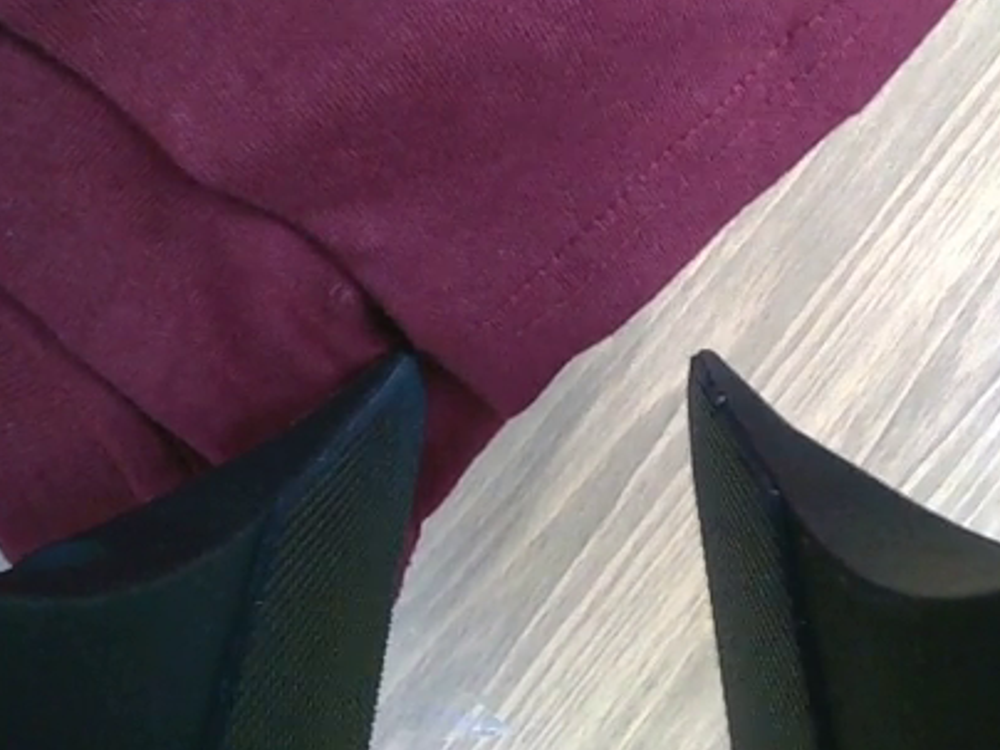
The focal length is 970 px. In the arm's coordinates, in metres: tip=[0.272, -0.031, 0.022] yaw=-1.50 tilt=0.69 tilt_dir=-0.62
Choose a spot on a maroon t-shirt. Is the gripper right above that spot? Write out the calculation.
Maroon t-shirt: pixel (280, 16)
Going straight down, the gripper lands at: (546, 355)
Offset right in the picture ≈ -0.035 m
Offset up in the picture ≈ 0.055 m
Picture right, in the arm's axes = (cos(yaw), sin(yaw)) = (cos(-1.50), sin(-1.50)) = (0.071, -0.997)
Picture up, in the arm's axes = (-sin(yaw), cos(yaw)) = (0.997, 0.071)
Move = offset right × picture right + offset up × picture up = -0.035 × (0.071, -0.997) + 0.055 × (0.997, 0.071) = (0.052, 0.039) m
New position = tip + move = (0.272, -0.031) + (0.052, 0.039) = (0.324, 0.008) m
Length of the move = √(0.052² + 0.039²) = 0.065 m
Lined up (within 0.02 m)? 0.065 ≥ 0.02, so no
